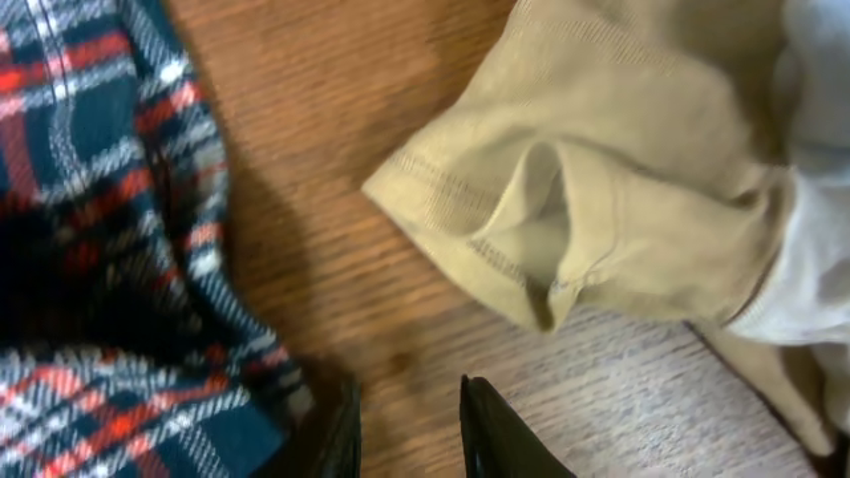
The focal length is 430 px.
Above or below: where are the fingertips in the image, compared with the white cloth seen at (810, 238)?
Below.
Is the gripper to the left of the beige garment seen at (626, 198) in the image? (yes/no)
Yes.
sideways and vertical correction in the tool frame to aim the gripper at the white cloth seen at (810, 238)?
Right by 8.6 cm, up by 3.2 cm.
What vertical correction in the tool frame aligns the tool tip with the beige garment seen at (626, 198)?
Up by 4.2 cm.
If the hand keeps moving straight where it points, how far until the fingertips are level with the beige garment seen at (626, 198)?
About 1.0 cm.
